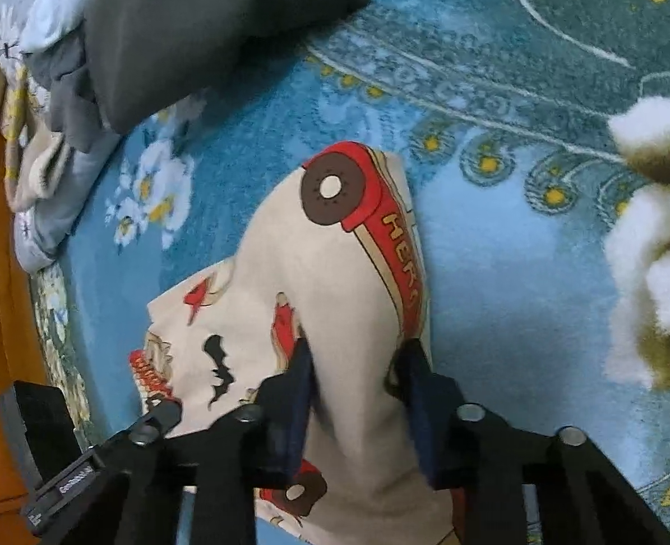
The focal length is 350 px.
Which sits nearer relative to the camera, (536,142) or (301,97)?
(536,142)

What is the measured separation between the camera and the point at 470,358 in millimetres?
131

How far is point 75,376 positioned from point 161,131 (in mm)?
517

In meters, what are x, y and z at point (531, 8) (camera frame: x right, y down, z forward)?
(0.087, -0.119, 0.102)

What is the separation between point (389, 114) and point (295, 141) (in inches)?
2.20

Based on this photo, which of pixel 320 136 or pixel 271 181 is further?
pixel 271 181

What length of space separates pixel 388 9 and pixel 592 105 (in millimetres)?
112

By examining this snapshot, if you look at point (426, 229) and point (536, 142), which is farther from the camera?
point (426, 229)

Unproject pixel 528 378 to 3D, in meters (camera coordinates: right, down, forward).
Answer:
(0.077, 0.043, 0.118)

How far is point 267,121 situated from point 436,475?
192 mm

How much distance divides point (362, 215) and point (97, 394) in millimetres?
530

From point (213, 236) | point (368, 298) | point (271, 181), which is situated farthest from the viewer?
point (213, 236)

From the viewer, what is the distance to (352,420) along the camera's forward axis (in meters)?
0.104

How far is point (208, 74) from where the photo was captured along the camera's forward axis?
16.3 cm

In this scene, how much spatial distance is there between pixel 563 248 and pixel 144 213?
316 mm

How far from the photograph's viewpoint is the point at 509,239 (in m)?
0.120

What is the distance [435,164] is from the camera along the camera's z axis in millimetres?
135

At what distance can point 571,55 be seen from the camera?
9.8cm

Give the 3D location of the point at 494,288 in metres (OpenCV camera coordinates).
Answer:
(0.062, 0.007, 0.125)

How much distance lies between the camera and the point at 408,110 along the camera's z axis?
0.141m

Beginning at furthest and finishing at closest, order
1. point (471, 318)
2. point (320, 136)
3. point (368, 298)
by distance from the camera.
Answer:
point (320, 136)
point (471, 318)
point (368, 298)

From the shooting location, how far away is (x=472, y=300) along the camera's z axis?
0.427 ft

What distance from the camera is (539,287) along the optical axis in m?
0.115
